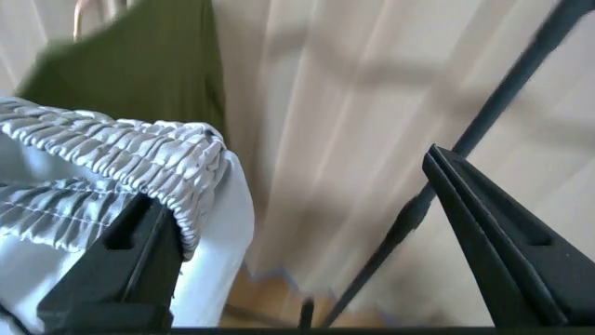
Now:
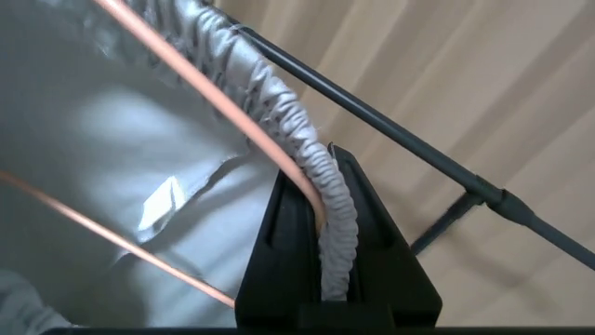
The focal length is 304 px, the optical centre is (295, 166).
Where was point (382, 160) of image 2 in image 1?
[394, 30]
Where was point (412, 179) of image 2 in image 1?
[438, 43]
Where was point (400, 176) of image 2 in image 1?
[422, 44]
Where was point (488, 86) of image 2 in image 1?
out of view
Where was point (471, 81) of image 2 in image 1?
out of view
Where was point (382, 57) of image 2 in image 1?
out of view
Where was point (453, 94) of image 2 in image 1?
out of view
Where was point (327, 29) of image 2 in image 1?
out of view
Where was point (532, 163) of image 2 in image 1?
out of view
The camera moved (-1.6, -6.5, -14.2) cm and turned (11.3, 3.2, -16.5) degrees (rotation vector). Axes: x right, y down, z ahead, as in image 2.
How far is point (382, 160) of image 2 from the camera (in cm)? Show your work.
In image 1: (394, 30)
Lens distortion: small
Corrected for the turn = (394, 30) rotated by (-11.3, -3.2, 16.5) degrees = (394, 126)
Shift in y = 126 - 160 = -34 px
Pixels from centre = 126 - 166 = -40 px
Depth = (focal length × move down - pixels from centre × move ahead) / shift = (304 × (-6.5) - (-40) × (-14.2)) / (-34) = (-1976 - 568) / (-34) = -2544 / (-34) = 74.8 cm
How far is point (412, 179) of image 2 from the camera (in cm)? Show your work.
In image 1: (438, 43)
Lens distortion: small
Corrected for the turn = (438, 43) rotated by (-11.3, -3.2, 16.5) degrees = (431, 149)
Shift in y = 149 - 179 = -30 px
Pixels from centre = 149 - 166 = -17 px
Depth = (focal length × move down - pixels from centre × move ahead) / shift = (304 × (-6.5) - (-17) × (-14.2)) / (-30) = (-1976 - 241.4) / (-30) = -2217.4 / (-30) = 73.9 cm
